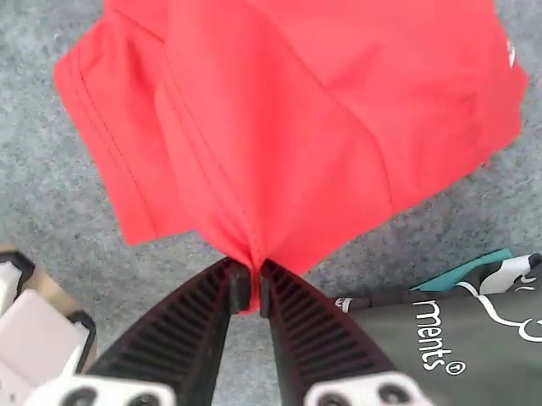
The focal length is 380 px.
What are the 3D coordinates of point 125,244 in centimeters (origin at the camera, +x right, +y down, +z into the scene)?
(-9.2, 2.4, 23.0)

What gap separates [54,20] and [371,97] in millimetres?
157

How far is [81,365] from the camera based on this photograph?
250 millimetres

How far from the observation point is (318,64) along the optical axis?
0.176 metres

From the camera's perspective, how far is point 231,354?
0.269 meters

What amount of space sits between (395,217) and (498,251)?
0.257 feet

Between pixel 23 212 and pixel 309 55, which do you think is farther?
pixel 23 212

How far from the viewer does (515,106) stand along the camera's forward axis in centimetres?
20.5

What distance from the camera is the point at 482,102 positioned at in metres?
0.195

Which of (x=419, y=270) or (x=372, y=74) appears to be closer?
(x=372, y=74)

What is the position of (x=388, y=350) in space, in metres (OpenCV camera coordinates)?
(0.066, 0.090, 0.234)

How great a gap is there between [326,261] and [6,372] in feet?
0.579

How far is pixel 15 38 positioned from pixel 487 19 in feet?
0.748

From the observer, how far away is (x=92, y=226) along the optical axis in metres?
0.224

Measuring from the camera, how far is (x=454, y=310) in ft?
0.715

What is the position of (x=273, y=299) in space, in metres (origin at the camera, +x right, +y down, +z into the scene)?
(-0.002, 0.028, 0.111)

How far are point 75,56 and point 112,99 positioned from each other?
0.025 meters

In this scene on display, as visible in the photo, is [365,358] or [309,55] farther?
[309,55]

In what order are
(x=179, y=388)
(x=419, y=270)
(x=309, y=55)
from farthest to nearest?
(x=419, y=270)
(x=309, y=55)
(x=179, y=388)

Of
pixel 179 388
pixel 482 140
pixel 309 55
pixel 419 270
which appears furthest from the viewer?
pixel 419 270

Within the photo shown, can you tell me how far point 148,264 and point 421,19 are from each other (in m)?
0.200

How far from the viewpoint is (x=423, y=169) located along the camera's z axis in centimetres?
20.3

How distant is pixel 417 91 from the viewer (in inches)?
7.39
